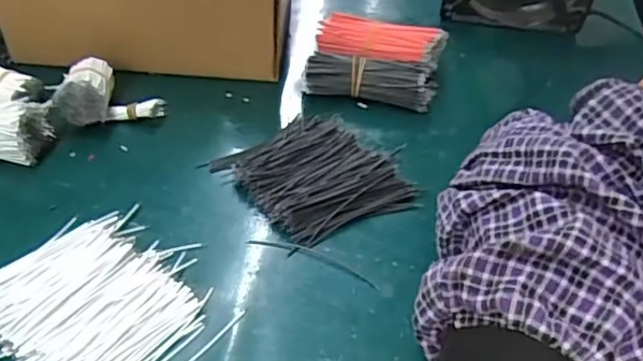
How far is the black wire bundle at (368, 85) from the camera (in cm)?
45.5
